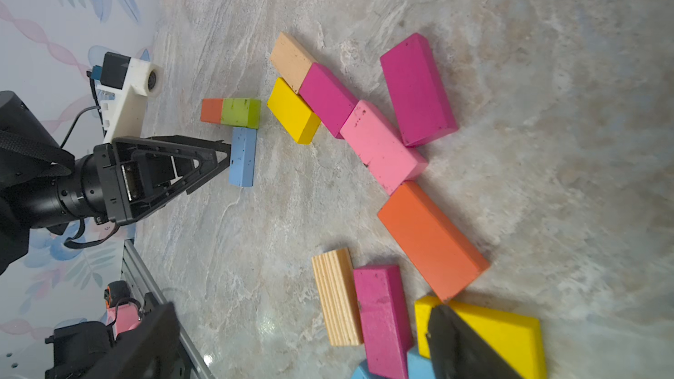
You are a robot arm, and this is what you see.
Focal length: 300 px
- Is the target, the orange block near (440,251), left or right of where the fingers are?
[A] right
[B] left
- [A]
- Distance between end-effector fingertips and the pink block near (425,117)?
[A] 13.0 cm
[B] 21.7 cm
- [A]
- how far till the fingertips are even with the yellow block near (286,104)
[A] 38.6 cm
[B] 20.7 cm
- [B]
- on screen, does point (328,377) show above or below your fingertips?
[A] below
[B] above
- [A]
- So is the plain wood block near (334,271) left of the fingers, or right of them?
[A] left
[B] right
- [B]
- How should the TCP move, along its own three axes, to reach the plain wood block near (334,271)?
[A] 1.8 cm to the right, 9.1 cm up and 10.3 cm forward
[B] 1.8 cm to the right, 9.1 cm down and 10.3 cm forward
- [B]
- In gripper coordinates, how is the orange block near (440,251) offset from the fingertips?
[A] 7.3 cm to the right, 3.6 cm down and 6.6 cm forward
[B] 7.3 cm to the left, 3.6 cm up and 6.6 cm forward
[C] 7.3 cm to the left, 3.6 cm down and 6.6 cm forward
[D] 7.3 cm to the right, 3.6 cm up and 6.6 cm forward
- [A]
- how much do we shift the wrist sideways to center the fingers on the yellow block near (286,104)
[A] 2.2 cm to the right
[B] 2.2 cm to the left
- [B]
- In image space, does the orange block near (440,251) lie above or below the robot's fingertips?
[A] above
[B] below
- [A]
